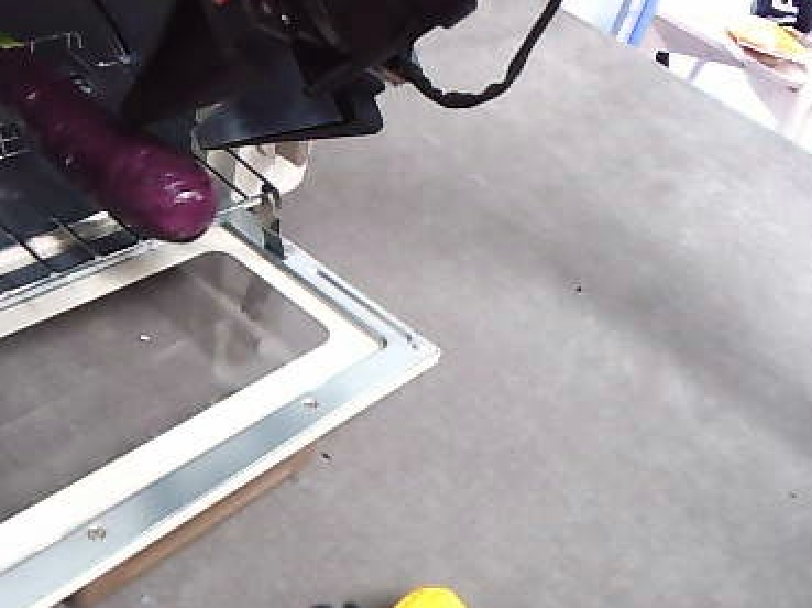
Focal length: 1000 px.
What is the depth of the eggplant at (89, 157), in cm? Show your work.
True size ≈ 3.3 cm
Edges: (75, 181), (114, 120)
Size in the image = √((114 − 75)² + (181 − 120)²) = 72 px
Depth = focal length × true size / size in the image = 1000 × 3.3 / 72 = 45.8 cm
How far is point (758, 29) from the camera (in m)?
1.860
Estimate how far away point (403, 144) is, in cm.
72.5
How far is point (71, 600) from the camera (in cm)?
41.2
